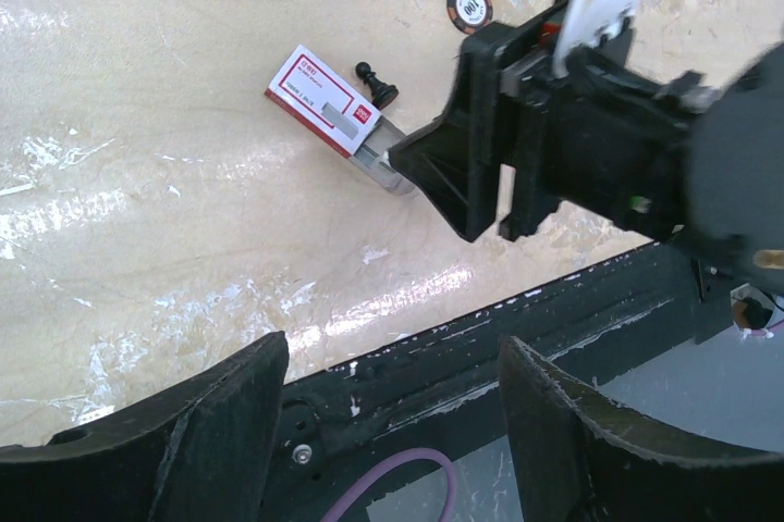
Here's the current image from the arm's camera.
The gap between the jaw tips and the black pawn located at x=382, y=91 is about 22cm.
